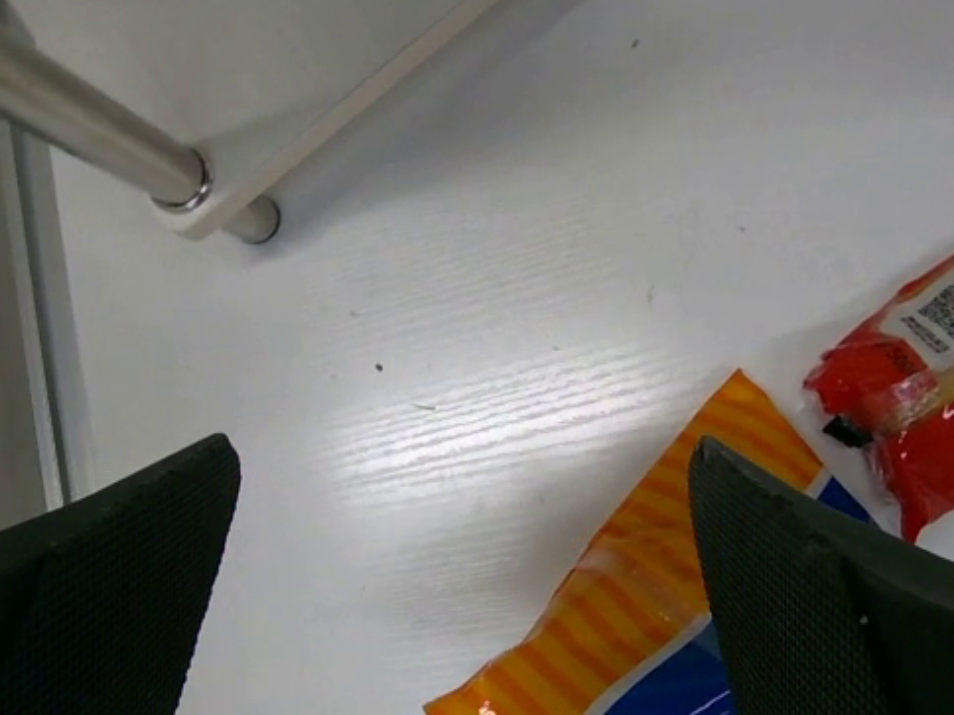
Do we move right or left to line up with the silver shelf leg seen at <36, 77>?
A: right
B: left
=> B: left
Tell me the along-axis distance from the gripper's tips to the silver shelf leg seen at <36, 77>.
A: 13 cm
B: 20 cm
C: 32 cm
=> A: 13 cm
